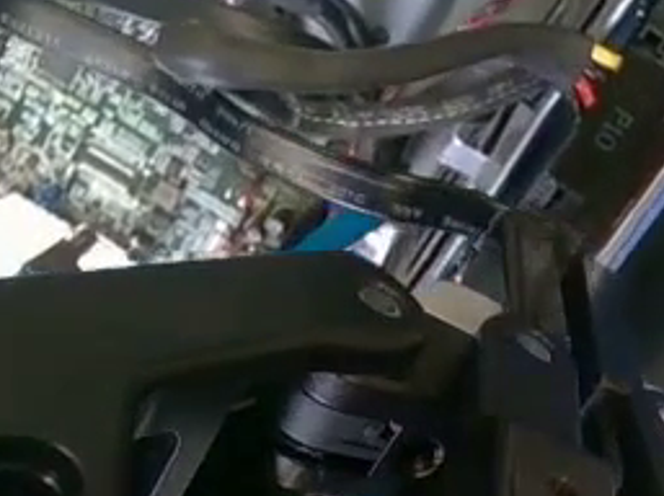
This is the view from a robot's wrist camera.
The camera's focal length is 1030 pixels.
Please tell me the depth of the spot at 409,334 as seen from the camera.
That's 111 millimeters.
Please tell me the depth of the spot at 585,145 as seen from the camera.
That's 161 millimeters.
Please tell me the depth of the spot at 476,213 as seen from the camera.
That's 160 millimeters.
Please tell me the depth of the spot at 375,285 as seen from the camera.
That's 116 millimeters.
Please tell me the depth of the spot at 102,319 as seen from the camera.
That's 93 millimeters.
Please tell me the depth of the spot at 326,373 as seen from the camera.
That's 104 millimeters.
